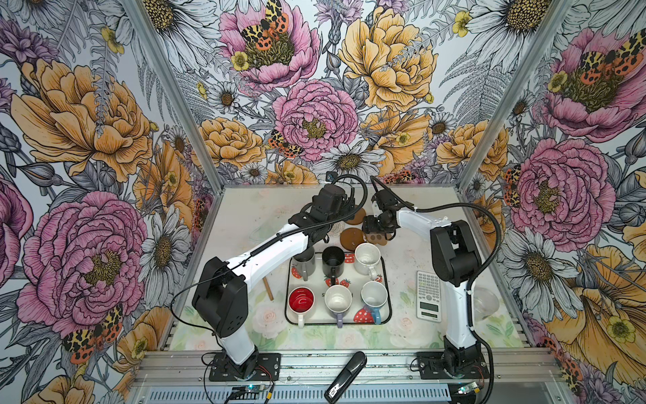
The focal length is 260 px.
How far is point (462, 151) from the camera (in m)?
1.146
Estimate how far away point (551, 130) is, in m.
0.781
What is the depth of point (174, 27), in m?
0.789
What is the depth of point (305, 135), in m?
1.079
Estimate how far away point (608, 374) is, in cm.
62.4
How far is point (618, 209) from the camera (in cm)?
60.3
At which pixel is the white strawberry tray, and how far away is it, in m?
(352, 296), 0.802 m
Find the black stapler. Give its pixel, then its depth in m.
(359, 361), 0.707 m
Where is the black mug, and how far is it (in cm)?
(333, 257), 93.1 cm
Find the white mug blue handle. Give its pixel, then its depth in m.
(373, 294), 0.872 m
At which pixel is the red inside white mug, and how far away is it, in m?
(301, 300), 0.860 m
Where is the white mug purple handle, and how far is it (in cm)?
(337, 298), 87.8 cm
